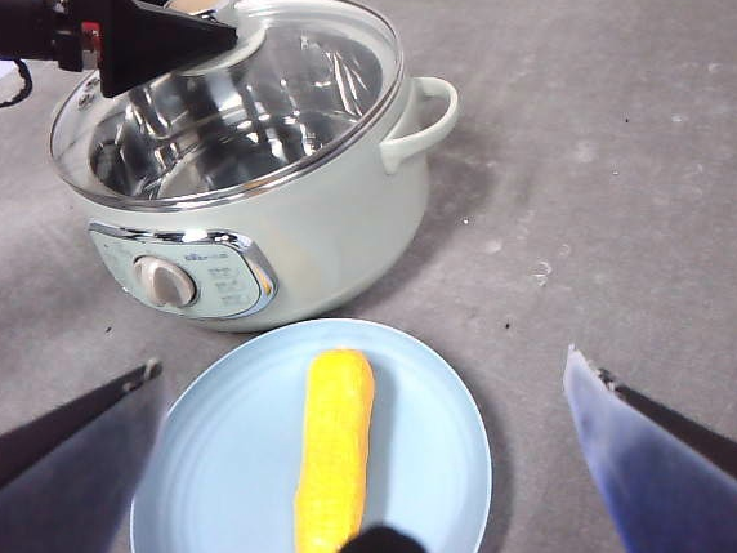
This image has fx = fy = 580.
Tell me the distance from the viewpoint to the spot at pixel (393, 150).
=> It's roughly 34.7 centimetres from the lens.
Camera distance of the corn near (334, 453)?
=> 32.3 centimetres from the camera.
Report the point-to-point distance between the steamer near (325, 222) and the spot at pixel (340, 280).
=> 5.1 centimetres or so.
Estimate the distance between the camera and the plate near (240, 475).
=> The camera is 35.1 centimetres from the plate near (240, 475).
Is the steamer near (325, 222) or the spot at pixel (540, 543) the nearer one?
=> The spot at pixel (540, 543) is in front.
